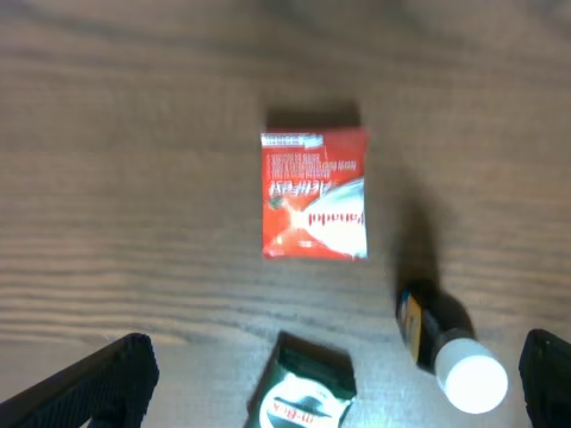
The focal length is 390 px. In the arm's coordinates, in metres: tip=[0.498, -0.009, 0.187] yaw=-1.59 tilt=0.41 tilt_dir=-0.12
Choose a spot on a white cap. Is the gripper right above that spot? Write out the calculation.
White cap: at (472, 378)
Spot straight below the gripper: (317, 255)
Offset right in the image ≈ 0.074 m
Offset up in the image ≈ -0.048 m
Image right, in the arm's axes = (cos(yaw), sin(yaw)) = (cos(-1.59), sin(-1.59)) = (-0.019, -1.000)
Image up, in the arm's axes = (-sin(yaw), cos(yaw)) = (1.000, -0.019)
Move = offset right × image right + offset up × image up = 0.074 × (-0.019, -1.000) + (-0.048) × (1.000, -0.019) = (-0.049, -0.073) m
New position = tip + move = (0.498, -0.009) + (-0.049, -0.073) = (0.449, -0.082) m
Distance to move = √((-0.049)² + (-0.073)²) = 0.088 m
Lined up (within 0.02 m)? 0.088 ≥ 0.02, so no
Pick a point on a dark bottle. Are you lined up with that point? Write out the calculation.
Dark bottle: at (449, 352)
Spot straight below the gripper: (317, 255)
Offset right in the image ≈ 0.067 m
Offset up in the image ≈ -0.040 m
Image right, in the arm's axes = (cos(yaw), sin(yaw)) = (cos(-1.59), sin(-1.59)) = (-0.019, -1.000)
Image up, in the arm's axes = (-sin(yaw), cos(yaw)) = (1.000, -0.019)
Move = offset right × image right + offset up × image up = 0.067 × (-0.019, -1.000) + (-0.040) × (1.000, -0.019) = (-0.041, -0.066) m
New position = tip + move = (0.498, -0.009) + (-0.041, -0.066) = (0.457, -0.075) m
Distance to move = √((-0.041)² + (-0.066)²) = 0.078 m
Lined up (within 0.02 m)? 0.078 ≥ 0.02, so no
